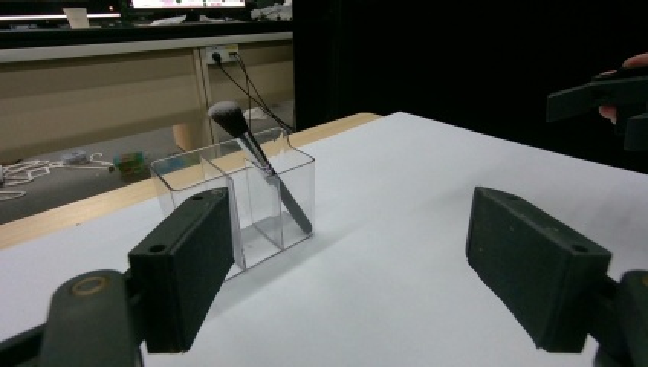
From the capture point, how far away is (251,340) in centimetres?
24.0

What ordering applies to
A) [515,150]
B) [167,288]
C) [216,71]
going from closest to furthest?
[167,288]
[515,150]
[216,71]

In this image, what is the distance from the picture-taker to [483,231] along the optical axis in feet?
0.263

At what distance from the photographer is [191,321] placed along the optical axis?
0.073m

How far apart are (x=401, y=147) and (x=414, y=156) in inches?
1.43

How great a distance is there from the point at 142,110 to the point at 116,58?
23.8cm

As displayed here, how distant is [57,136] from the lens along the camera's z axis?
133.9 centimetres

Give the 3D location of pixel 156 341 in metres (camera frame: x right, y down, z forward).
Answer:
(-0.035, 0.033, 0.069)

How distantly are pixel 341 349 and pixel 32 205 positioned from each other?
1.990 m

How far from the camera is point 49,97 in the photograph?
4.155ft

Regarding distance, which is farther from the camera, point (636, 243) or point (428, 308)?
point (636, 243)

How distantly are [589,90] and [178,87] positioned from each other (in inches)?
63.44

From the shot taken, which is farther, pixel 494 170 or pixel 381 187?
pixel 494 170

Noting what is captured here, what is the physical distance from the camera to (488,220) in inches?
3.09

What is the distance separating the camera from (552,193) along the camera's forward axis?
42.2cm

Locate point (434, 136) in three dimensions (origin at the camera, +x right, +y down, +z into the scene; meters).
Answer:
(0.198, -0.084, 0.593)

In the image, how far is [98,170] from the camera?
1934 mm

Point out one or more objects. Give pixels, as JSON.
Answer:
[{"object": "organizer", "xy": [184, 179]}]
